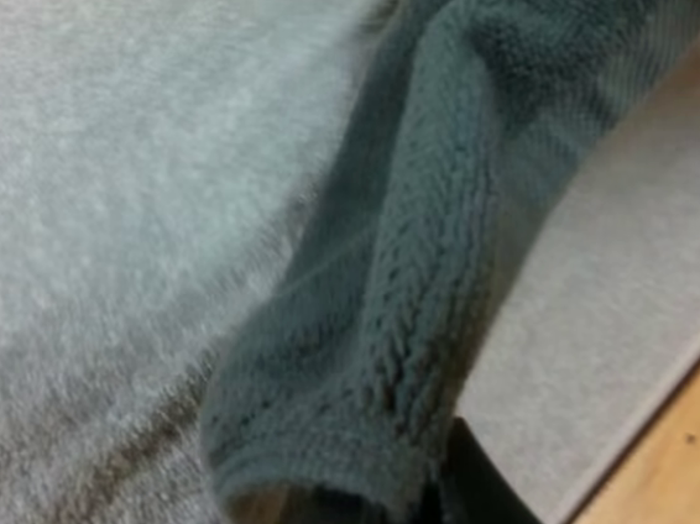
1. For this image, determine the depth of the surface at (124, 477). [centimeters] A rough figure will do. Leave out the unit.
30
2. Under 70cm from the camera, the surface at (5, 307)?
Yes
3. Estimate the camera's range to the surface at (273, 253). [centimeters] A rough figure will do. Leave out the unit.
32
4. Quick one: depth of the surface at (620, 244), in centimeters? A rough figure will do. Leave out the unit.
34
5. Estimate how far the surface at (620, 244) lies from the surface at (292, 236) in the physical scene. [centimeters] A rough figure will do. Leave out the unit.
15
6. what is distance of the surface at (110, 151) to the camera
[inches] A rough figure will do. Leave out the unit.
13
